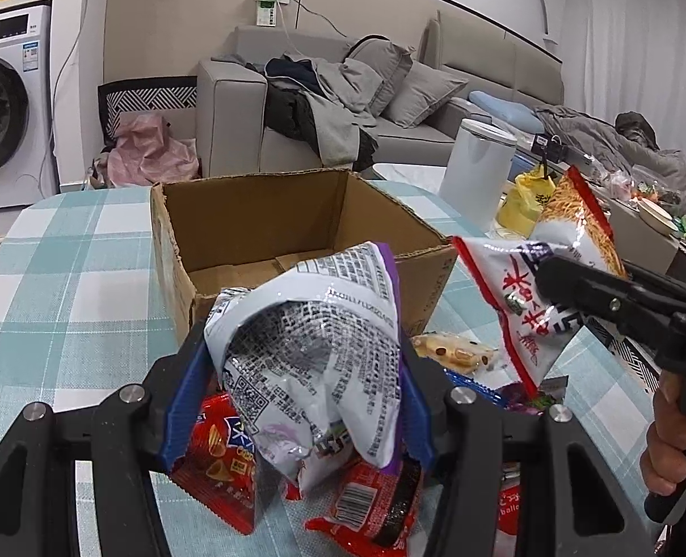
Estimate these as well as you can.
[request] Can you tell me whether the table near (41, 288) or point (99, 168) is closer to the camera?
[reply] That would be the table near (41, 288).
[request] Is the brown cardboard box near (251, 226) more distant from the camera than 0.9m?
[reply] No
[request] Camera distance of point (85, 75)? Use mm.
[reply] Looks like 1129mm.
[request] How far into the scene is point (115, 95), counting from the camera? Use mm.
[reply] About 1545mm from the camera.
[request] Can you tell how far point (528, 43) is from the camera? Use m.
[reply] The depth is 2.546m.
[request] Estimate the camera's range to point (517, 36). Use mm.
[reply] Estimated at 2441mm.
